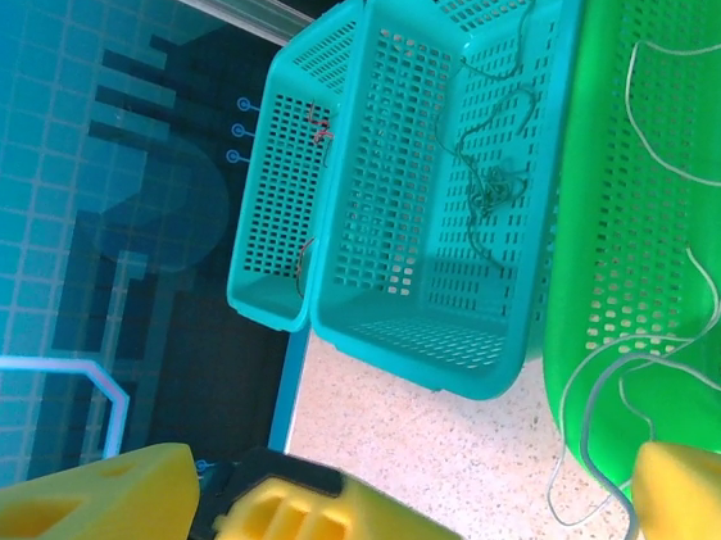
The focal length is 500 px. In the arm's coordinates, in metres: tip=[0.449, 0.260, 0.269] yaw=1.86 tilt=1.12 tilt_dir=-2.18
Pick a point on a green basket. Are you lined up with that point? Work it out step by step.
Green basket: pixel (597, 225)
Spot straight below the gripper: right of the image
Gap right in the image: about -0.052 m
Gap up in the image: about 0.114 m
Image right, in the arm's axes = (cos(yaw), sin(yaw)) = (cos(1.86), sin(1.86)) = (-0.285, 0.958)
Image up, in the arm's axes = (-sin(yaw), cos(yaw)) = (-0.958, -0.285)
Move = gap right * image right + gap up * image up = -0.052 * (-0.285, 0.958) + 0.114 * (-0.958, -0.285) = (-0.094, -0.082) m
Target = tip + move = (0.449, 0.260) + (-0.094, -0.082) = (0.355, 0.178) m
Distance to move = sqrt((-0.094)^2 + (-0.082)^2) = 0.125 m
Lined up (within 0.02 m)? 0.125 >= 0.02, so no
